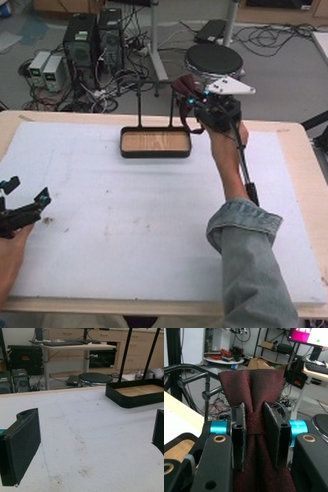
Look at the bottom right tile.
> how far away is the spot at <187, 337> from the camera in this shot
The depth is 194.4 cm.
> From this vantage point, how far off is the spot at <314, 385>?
Maybe 160.8 cm.
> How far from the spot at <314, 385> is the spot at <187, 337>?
Around 170.9 cm.
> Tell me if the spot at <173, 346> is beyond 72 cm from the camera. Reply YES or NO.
YES.
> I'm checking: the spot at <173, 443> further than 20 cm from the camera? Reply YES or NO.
YES.
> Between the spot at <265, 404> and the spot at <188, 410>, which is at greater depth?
The spot at <188, 410>, by depth.
